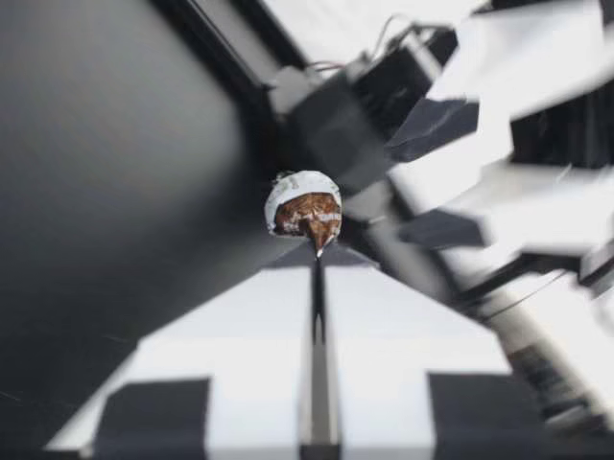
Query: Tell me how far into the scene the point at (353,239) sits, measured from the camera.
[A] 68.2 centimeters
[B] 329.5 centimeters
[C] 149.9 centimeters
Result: [A]
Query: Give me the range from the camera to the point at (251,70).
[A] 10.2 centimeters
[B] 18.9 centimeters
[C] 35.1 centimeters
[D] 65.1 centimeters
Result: [D]
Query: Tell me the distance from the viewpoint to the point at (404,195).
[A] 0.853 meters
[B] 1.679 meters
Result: [A]
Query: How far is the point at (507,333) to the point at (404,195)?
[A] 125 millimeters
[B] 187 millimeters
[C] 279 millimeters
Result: [C]
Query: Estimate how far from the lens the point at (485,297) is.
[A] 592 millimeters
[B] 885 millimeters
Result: [B]
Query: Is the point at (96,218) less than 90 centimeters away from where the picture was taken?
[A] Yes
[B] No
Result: [A]
